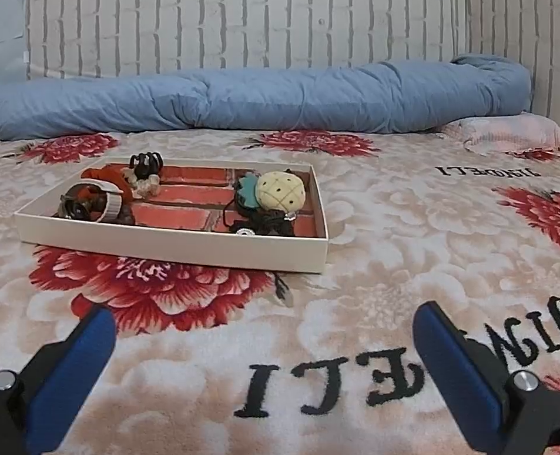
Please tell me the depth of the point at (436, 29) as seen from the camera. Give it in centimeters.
123.2 cm
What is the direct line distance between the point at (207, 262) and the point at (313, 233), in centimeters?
12.9 cm
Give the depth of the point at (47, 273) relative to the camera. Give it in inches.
11.3 in
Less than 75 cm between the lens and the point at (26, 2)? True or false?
False
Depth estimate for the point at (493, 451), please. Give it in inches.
2.2 in
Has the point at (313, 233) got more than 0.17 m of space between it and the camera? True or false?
True
